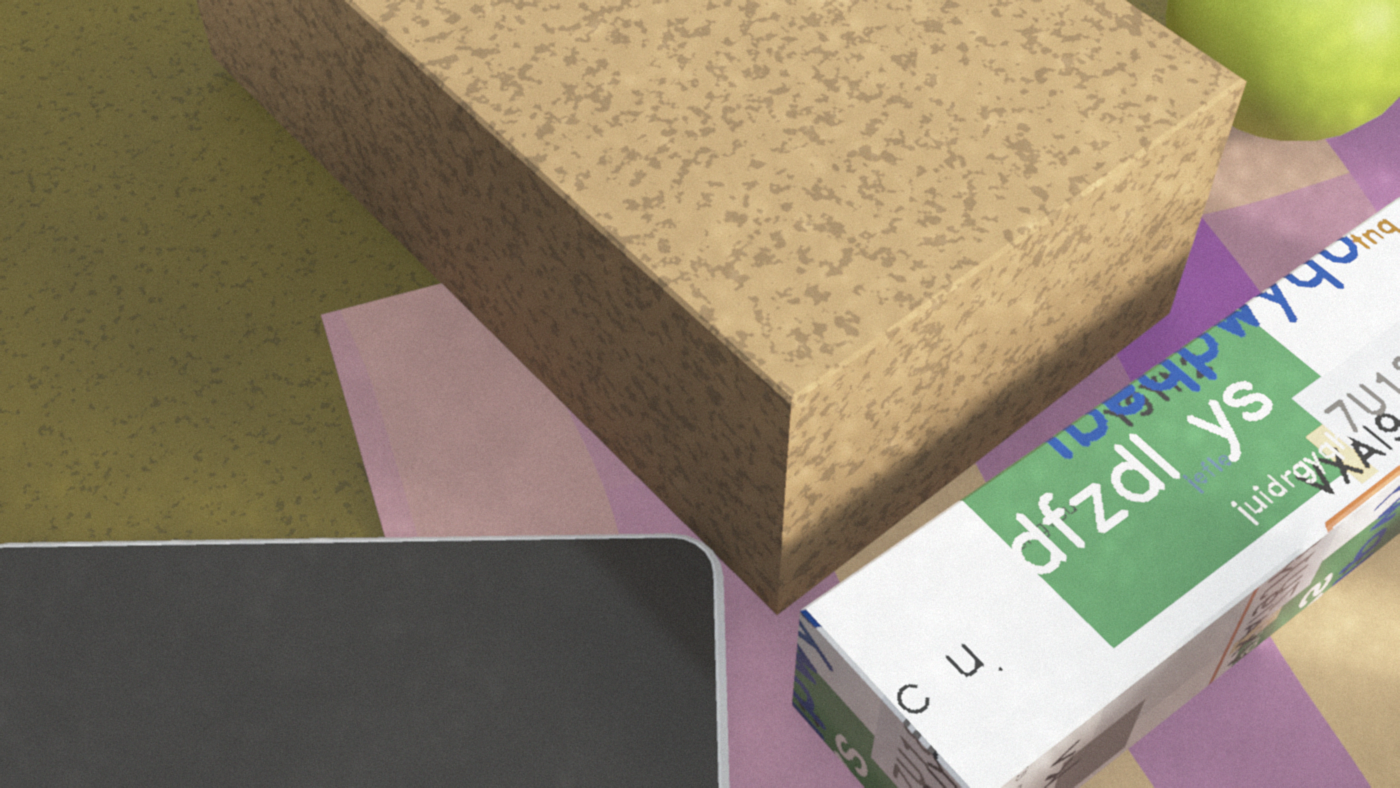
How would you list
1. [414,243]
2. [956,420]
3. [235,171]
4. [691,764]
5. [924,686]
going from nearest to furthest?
[924,686], [691,764], [956,420], [414,243], [235,171]

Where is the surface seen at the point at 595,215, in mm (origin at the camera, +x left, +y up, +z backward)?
(19, 33, -331)

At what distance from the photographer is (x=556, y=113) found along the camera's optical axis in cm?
34.7

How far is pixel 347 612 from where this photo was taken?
1.167 feet

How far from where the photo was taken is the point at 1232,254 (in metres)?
0.42

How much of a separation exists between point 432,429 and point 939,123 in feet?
0.42

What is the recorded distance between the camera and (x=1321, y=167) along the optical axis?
0.44 m

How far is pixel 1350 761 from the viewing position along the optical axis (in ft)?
1.13

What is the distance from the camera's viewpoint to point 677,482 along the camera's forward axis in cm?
36.7

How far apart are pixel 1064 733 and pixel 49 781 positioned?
0.610 feet

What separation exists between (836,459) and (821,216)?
0.148 feet

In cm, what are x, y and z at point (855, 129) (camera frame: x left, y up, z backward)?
(-3.0, 5.1, -34.4)

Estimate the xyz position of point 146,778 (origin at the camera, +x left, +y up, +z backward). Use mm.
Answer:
(103, -72, -335)

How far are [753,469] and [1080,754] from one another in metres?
0.08

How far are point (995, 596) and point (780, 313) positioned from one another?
6.4cm

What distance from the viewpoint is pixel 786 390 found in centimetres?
30.7

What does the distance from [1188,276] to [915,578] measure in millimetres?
134

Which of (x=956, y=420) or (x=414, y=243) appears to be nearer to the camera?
(x=956, y=420)

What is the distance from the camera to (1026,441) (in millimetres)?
390

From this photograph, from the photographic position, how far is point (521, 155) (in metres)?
0.34

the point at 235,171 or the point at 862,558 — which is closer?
the point at 862,558

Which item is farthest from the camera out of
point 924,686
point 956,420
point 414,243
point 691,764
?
point 414,243
